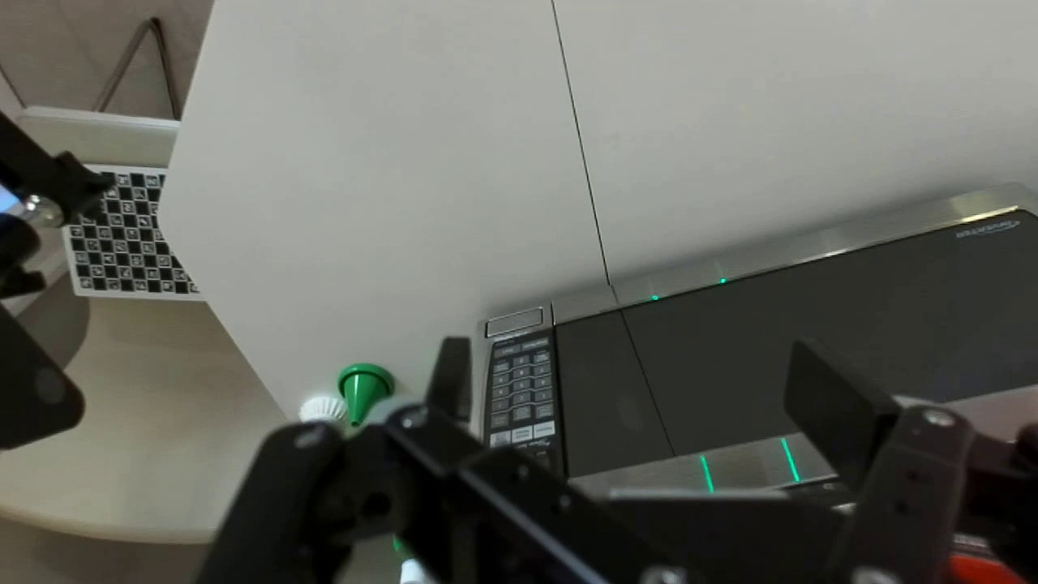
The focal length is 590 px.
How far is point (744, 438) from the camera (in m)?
0.432
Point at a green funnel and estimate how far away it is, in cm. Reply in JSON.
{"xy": [366, 380], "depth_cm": 72.7}
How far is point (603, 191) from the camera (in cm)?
60.5
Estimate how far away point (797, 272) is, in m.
0.552
